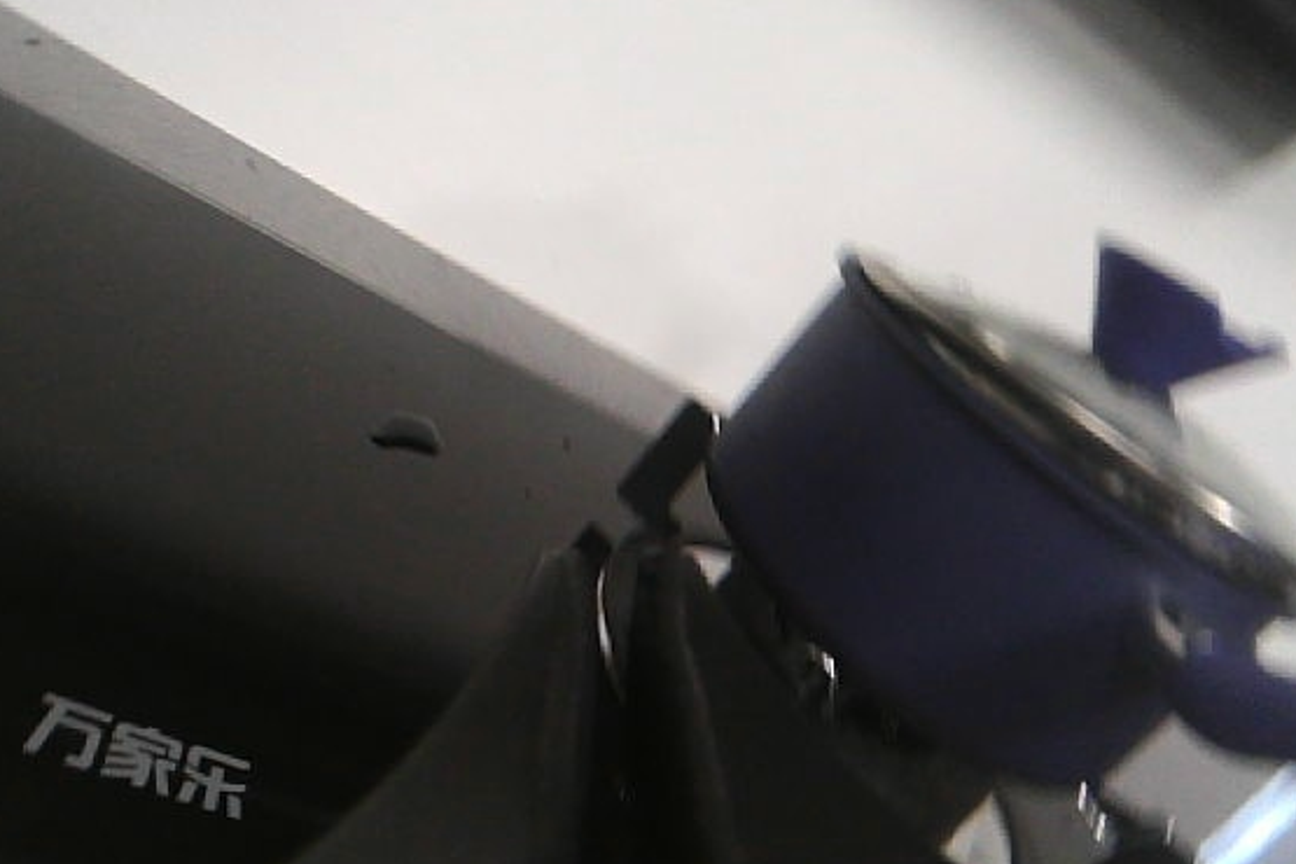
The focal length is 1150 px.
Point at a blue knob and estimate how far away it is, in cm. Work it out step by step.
Position in the image: (1154, 318)
Edges: (1133, 387), (1195, 287)
Apparent size = √((1195 - 1133)² + (387 - 287)²) = 118 px
True size ≈ 3.3 cm
Distance from the camera = focal length × true size / apparent size = 1150 × 3.3 / 118 = 32.2 cm
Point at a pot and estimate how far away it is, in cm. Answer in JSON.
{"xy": [946, 542], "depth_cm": 30.1}
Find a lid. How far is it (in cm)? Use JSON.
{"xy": [1084, 414], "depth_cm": 28.7}
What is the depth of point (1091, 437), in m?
0.284
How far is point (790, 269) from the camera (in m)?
0.619
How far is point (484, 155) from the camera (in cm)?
56.9
